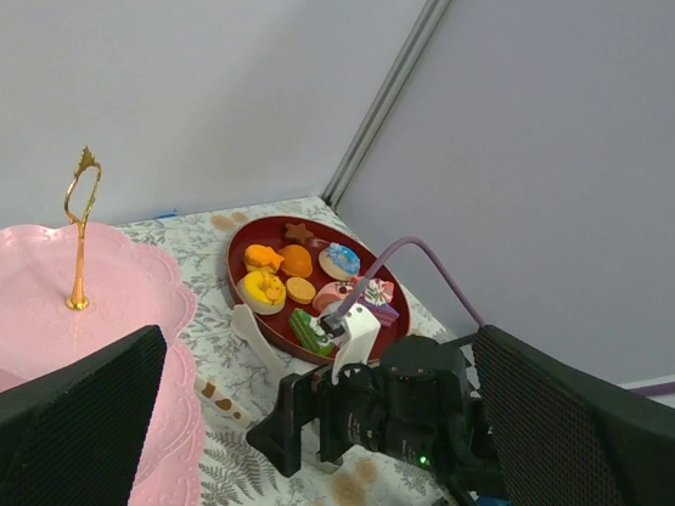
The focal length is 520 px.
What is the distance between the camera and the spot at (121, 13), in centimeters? 53.3 cm
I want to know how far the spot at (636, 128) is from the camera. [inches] 28.6 in
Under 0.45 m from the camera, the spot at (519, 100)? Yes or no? no
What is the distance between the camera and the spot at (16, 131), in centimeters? 54.5 cm
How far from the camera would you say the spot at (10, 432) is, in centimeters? 7.4 cm
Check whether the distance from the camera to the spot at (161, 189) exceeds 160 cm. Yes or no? no
